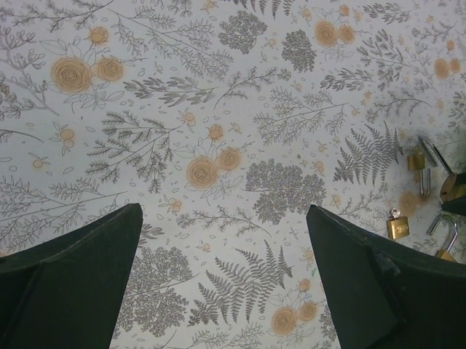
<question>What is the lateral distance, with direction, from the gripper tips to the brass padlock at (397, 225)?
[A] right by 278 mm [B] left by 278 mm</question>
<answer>[A] right by 278 mm</answer>
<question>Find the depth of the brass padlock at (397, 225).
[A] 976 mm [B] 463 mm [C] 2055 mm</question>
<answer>[B] 463 mm</answer>
